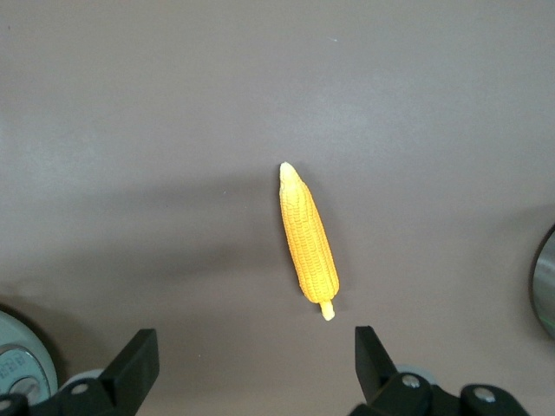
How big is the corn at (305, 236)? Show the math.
Physical size ≈ 21.1 cm
Opposite edges: (284, 162), (330, 319)
Apparent size = sqrt((330 - 284)^2 + (319 - 162)^2) = 164 px
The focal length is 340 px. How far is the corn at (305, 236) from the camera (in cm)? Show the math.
Depth = focal length * physical size / apparent size = 340 * 21.1 / 164 = 43.7 cm
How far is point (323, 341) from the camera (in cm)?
47.4
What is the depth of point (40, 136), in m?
0.436
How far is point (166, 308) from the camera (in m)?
0.473
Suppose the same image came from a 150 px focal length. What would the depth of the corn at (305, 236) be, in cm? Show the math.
Depth = focal length * physical size / apparent size = 150 * 21.1 / 164 = 19.3 cm
